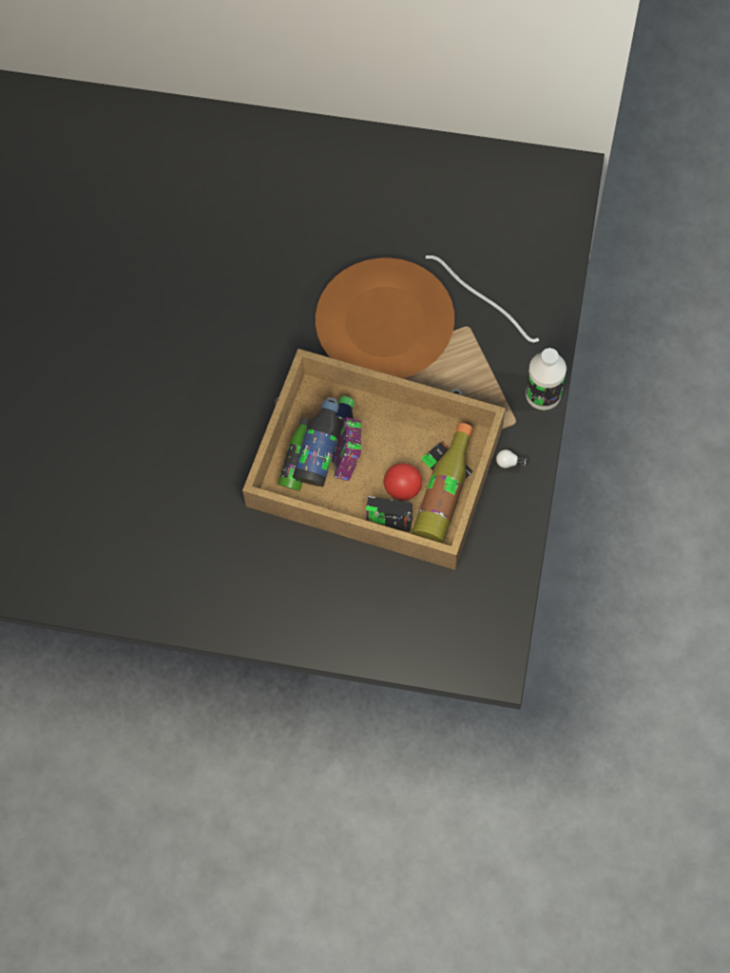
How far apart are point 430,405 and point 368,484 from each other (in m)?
0.189

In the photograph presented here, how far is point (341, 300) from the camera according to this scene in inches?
127.14

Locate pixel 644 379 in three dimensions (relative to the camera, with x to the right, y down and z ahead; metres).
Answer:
(0.667, -0.255, 4.006)

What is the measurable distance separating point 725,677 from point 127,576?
4.684 ft

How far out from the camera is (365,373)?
3.093m

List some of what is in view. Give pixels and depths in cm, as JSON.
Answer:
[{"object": "bottle", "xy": [444, 489], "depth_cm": 301.1}]

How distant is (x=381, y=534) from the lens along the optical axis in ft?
9.771

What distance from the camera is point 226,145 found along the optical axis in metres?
3.386

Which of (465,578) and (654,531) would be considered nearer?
(465,578)

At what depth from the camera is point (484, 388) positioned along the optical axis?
315.9 cm

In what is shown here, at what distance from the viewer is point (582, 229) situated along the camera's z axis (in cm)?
329.0

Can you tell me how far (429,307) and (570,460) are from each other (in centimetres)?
84.2

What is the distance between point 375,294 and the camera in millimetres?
3239

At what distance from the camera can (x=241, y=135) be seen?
3.395 m

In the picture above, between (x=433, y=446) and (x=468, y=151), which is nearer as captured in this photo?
(x=433, y=446)

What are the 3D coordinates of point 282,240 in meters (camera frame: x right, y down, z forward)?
(-0.161, -0.482, 3.296)

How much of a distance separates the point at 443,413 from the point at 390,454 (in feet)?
0.422

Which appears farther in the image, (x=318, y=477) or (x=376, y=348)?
(x=376, y=348)
